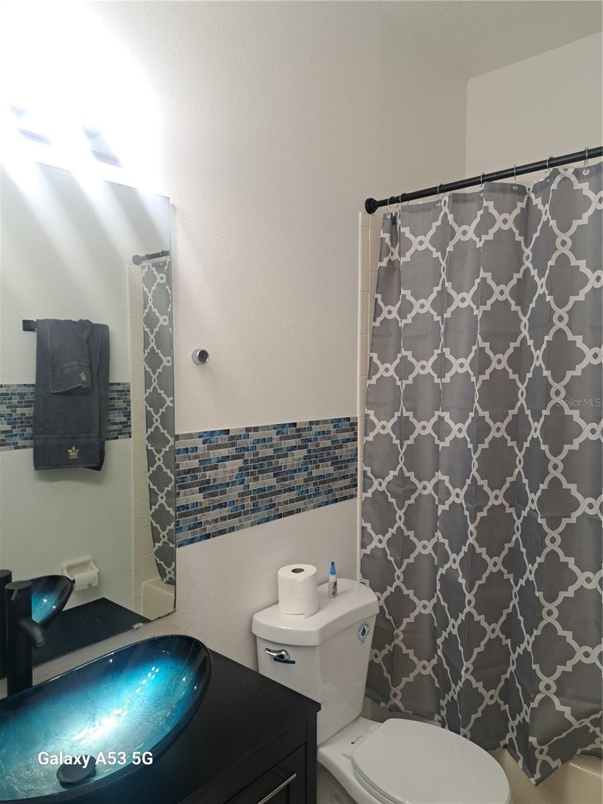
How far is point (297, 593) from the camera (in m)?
1.601
